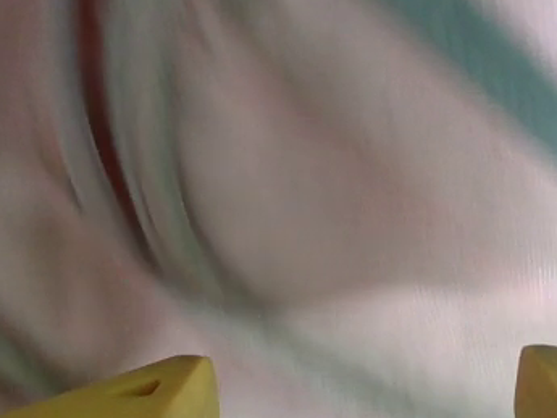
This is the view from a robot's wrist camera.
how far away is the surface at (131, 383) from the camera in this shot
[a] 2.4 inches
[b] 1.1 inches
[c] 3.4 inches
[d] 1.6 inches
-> c
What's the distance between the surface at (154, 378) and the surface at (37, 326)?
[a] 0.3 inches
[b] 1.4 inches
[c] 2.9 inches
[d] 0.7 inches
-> c
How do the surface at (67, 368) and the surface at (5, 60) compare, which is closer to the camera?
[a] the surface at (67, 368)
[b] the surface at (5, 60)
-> b
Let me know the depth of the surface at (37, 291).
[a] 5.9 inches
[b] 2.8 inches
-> a
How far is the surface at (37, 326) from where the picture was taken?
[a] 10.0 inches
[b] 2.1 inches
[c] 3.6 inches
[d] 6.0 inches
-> d
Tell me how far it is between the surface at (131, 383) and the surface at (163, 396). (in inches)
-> 0.3 inches
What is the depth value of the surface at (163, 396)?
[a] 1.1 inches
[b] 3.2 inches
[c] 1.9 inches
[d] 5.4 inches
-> b
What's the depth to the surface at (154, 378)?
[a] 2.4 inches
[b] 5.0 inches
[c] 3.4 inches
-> c
